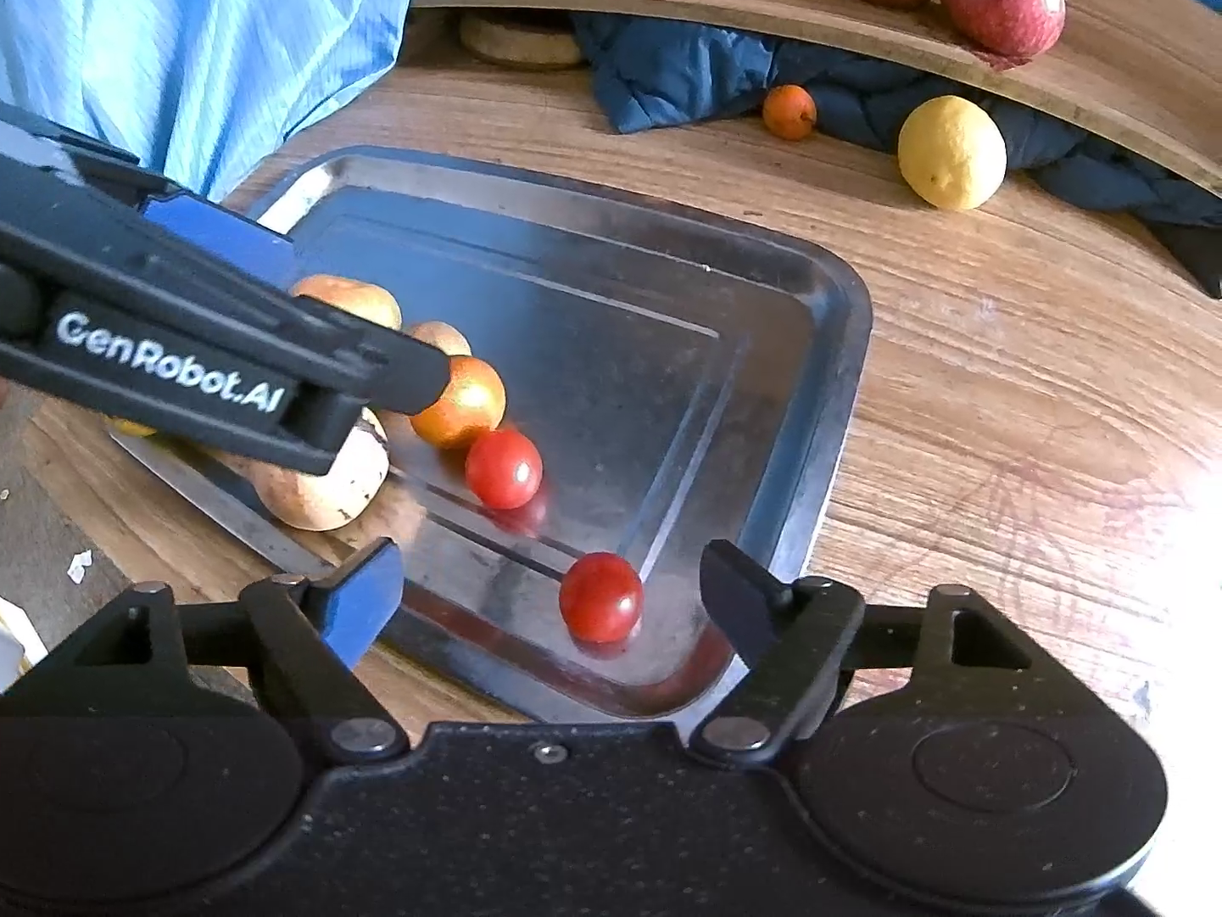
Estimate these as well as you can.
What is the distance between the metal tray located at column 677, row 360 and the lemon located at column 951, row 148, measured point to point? about 162 mm
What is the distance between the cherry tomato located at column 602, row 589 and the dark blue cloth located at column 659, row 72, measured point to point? about 272 mm
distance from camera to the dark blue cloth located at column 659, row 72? about 311 mm
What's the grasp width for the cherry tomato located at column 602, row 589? about 24 mm
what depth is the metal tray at about 234 mm
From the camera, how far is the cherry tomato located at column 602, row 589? about 170 mm
